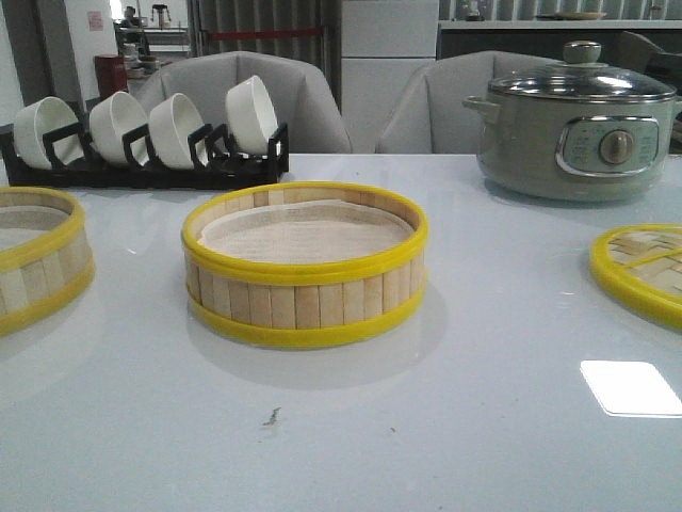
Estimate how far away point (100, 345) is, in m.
0.42
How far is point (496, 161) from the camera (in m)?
0.71
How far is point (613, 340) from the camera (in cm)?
41.5
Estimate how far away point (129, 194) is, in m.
0.76
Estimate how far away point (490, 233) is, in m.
0.62
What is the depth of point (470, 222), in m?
0.65
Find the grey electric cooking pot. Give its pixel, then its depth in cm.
(580, 128), 62.9 cm
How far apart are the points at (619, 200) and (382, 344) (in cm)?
43.3
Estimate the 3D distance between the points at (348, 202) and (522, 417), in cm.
30.6
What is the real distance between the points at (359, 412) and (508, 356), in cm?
13.0
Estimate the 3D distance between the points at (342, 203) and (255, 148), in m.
0.23
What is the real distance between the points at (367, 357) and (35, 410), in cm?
22.8
